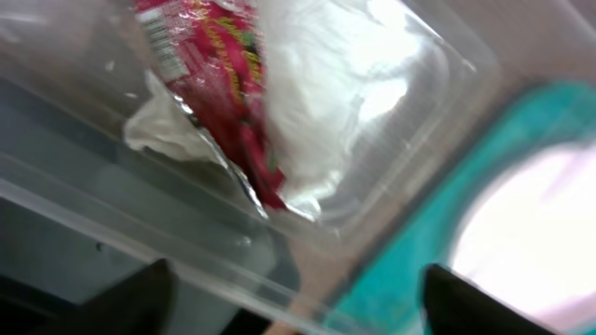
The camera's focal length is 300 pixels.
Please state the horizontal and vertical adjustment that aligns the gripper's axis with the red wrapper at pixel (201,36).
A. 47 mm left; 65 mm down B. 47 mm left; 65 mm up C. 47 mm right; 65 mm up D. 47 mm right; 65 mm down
B. 47 mm left; 65 mm up
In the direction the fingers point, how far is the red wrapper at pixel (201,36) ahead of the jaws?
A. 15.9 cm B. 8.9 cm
B. 8.9 cm
